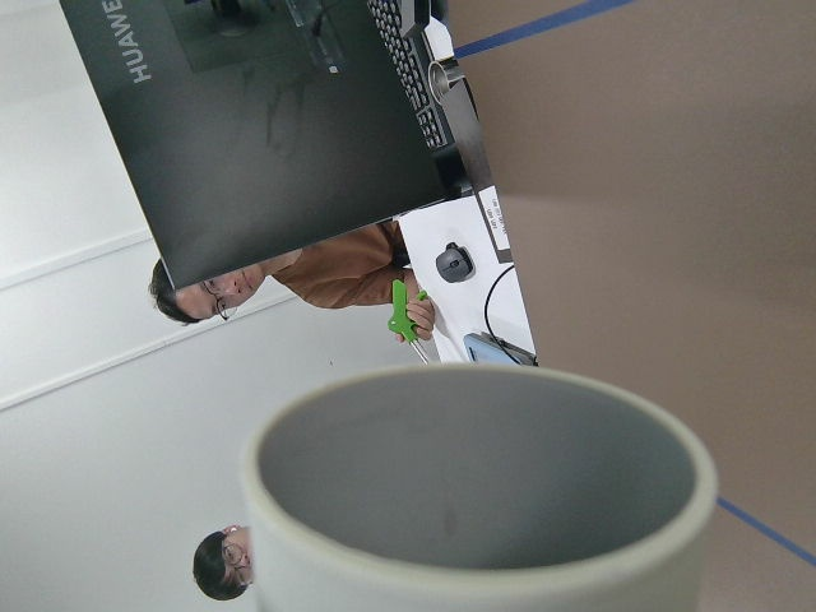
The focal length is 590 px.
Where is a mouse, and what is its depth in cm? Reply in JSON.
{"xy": [454, 264], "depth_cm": 105.4}
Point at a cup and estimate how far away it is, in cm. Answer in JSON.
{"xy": [463, 487], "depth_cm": 14.9}
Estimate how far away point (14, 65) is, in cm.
205.0
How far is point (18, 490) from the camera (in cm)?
228.6
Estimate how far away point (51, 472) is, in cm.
232.0
